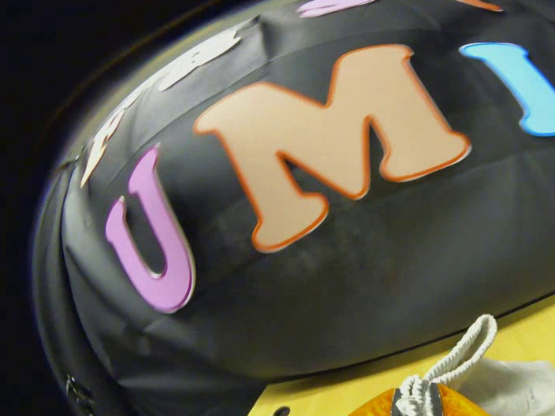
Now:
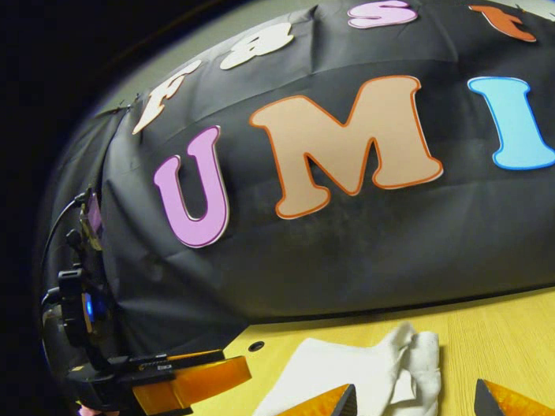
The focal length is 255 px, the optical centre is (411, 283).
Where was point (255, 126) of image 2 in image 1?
[203, 133]
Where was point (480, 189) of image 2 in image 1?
[520, 163]
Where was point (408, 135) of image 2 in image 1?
[415, 107]
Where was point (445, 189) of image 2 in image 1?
[477, 170]
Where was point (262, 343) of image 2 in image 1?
[287, 408]
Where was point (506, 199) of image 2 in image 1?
[551, 171]
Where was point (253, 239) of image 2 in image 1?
[234, 289]
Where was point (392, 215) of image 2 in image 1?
[421, 214]
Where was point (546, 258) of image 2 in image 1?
out of view
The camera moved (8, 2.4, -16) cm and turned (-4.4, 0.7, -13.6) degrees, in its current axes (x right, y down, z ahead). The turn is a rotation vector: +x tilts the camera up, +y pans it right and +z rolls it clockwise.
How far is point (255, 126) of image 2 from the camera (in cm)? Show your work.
Match in image 1: (203, 133)
Lens distortion: too large to triangulate
Estimated depth: about 37.0 cm
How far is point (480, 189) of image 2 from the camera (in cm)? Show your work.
Match in image 1: (520, 163)
Lens distortion: too large to triangulate
Estimated depth: about 49.4 cm
